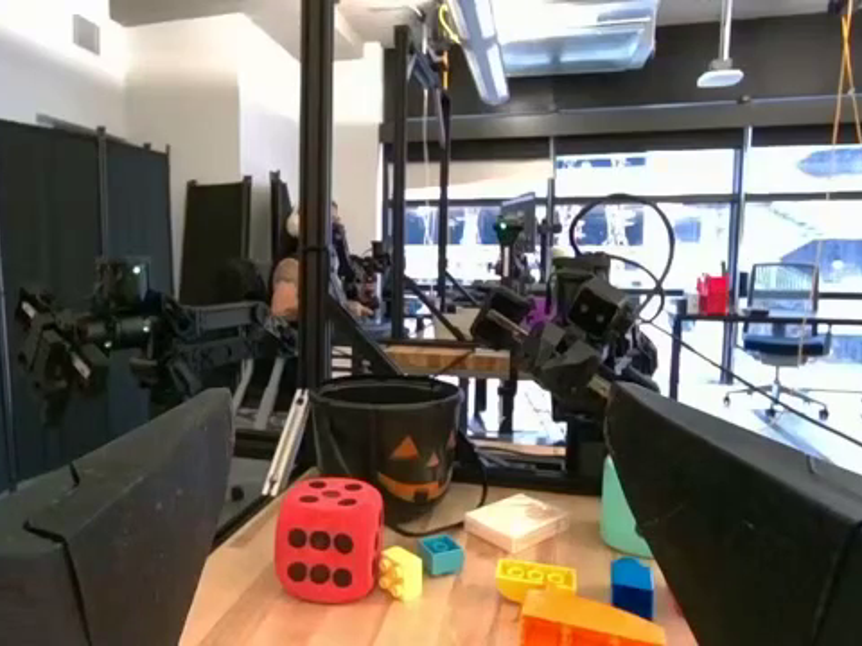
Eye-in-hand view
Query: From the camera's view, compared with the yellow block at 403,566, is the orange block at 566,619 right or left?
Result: Right.
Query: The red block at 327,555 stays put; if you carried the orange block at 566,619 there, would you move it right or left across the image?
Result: Left.
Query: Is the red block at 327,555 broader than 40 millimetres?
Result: Yes.
